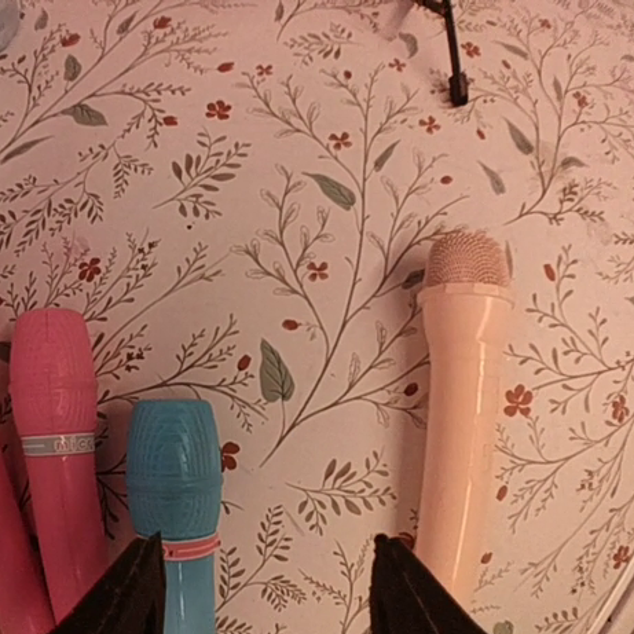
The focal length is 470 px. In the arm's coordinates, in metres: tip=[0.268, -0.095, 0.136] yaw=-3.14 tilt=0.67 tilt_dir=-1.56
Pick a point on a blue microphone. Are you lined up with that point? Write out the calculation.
Blue microphone: at (173, 471)
Spot straight below the gripper: (269, 489)
Gap right in the image ~ -0.040 m
Gap up in the image ~ 0.012 m
Image right, in the arm's axes = (cos(yaw), sin(yaw)) = (cos(-3.14), sin(-3.14)) = (-1.000, -0.002)
Image up, in the arm's axes = (-sin(yaw), cos(yaw)) = (0.002, -1.000)
Move = gap right * image right + gap up * image up = -0.040 * (-1.000, -0.002) + 0.012 * (0.002, -1.000) = (0.040, -0.012) m
Goal = tip + move = (0.268, -0.095) + (0.040, -0.012) = (0.308, -0.107) m
Distance to move = sqrt(0.040**2 + (-0.012)**2) = 0.042 m
Lined up (within 0.02 m)? 0.042 >= 0.02, so no
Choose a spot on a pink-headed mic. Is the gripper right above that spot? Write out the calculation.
Pink-headed mic: at (54, 385)
Spot straight below the gripper: (269, 489)
Gap right in the image ~ -0.098 m
Gap up in the image ~ 0.047 m
Image right, in the arm's axes = (cos(yaw), sin(yaw)) = (cos(-3.14), sin(-3.14)) = (-1.000, -0.002)
Image up, in the arm's axes = (-sin(yaw), cos(yaw)) = (0.002, -1.000)
Move = gap right * image right + gap up * image up = -0.098 * (-1.000, -0.002) + 0.047 * (0.002, -1.000) = (0.098, -0.047) m
Goal = tip + move = (0.268, -0.095) + (0.098, -0.047) = (0.366, -0.142) m
Distance to move = sqrt(0.098**2 + (-0.047)**2) = 0.109 m
Lined up (within 0.02 m)? 0.109 >= 0.02, so no
